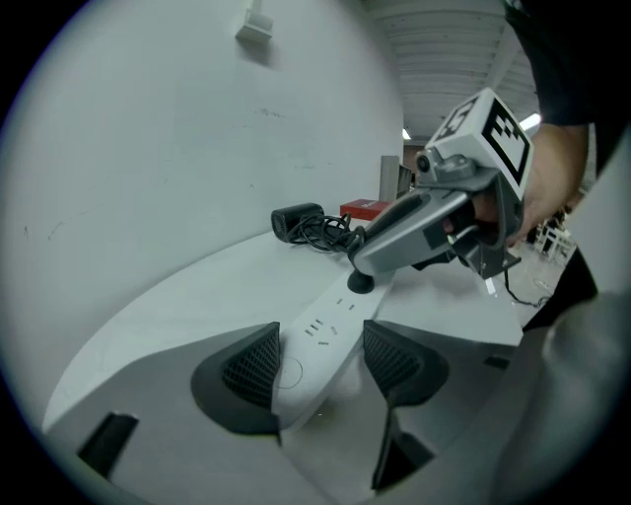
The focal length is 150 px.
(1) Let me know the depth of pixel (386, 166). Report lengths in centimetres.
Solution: 94.3 centimeters
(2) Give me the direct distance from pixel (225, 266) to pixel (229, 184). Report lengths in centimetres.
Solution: 18.2 centimeters
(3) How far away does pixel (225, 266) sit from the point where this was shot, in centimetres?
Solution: 24.4 centimeters
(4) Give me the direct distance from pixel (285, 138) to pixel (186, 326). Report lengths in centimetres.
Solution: 46.8 centimeters
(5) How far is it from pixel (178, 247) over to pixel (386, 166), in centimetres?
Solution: 123.0 centimeters
